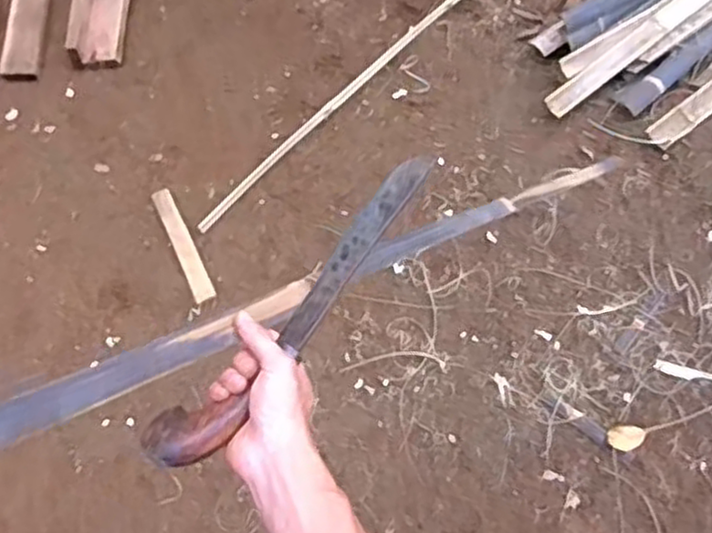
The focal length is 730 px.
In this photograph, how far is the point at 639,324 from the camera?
158.9cm

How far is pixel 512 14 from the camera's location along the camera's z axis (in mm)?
2037

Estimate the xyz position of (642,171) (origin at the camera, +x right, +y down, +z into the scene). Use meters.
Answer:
(0.681, -0.227, 1.737)

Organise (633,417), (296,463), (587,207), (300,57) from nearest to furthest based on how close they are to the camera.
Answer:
(296,463) → (633,417) → (587,207) → (300,57)

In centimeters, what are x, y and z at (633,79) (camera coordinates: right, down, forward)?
(69.4, -46.8, 183.0)

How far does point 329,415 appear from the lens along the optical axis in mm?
1537

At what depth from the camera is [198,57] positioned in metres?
1.984

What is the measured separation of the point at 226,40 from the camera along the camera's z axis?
2.013 m

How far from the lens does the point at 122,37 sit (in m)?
1.985

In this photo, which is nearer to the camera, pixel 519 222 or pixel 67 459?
pixel 67 459

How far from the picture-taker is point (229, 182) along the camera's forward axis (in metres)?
1.801

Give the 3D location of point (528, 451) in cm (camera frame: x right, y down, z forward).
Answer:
(34.9, 37.5, 148.1)

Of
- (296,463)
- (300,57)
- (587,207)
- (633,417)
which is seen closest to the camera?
(296,463)

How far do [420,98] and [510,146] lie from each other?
27.3 centimetres

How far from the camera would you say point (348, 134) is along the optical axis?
1.854m

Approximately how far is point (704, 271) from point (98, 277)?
1.391 metres

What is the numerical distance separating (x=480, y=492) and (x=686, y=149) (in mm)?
974

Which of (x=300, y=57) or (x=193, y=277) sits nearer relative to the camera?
(x=193, y=277)

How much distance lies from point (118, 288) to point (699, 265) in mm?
1335

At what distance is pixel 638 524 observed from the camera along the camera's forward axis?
1.423 m

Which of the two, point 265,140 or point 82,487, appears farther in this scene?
point 265,140

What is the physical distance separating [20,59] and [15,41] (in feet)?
0.188

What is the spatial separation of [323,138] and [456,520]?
37.98 inches
